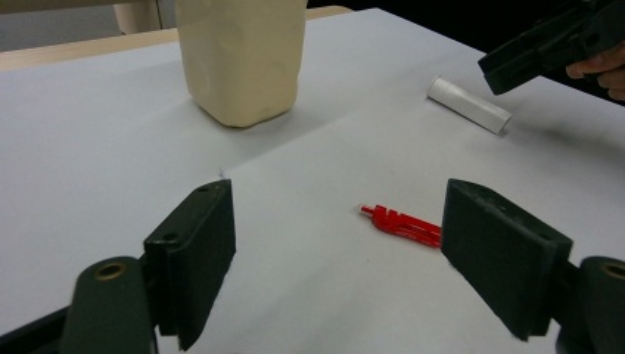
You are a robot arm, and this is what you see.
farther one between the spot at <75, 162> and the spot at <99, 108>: spot at <99, 108>
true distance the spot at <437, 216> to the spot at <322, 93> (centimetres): 18.6
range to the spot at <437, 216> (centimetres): 24.0
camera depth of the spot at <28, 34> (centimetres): 168.7
